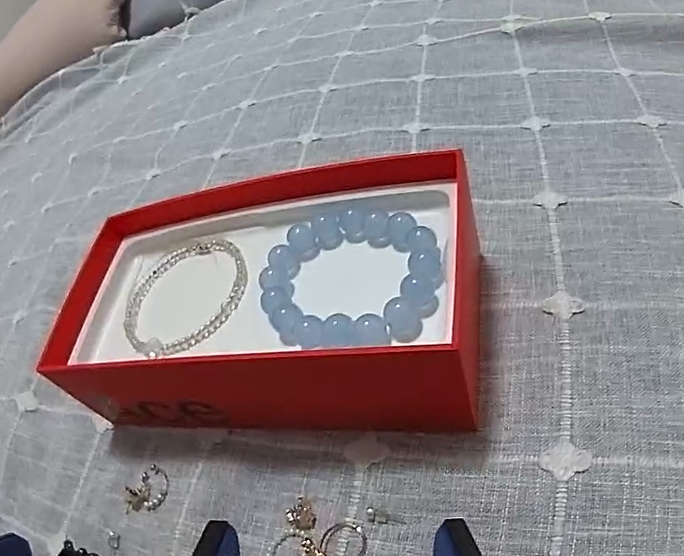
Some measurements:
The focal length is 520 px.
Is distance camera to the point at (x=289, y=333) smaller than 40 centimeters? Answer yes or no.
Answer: Yes
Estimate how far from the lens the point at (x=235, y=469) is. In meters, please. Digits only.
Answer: 0.198
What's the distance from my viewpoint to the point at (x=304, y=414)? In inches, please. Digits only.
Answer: 7.4
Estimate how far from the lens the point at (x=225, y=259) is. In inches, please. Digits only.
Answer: 9.0
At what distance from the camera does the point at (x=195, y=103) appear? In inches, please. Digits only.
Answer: 18.6
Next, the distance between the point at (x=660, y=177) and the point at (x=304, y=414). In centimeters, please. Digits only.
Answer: 21.7
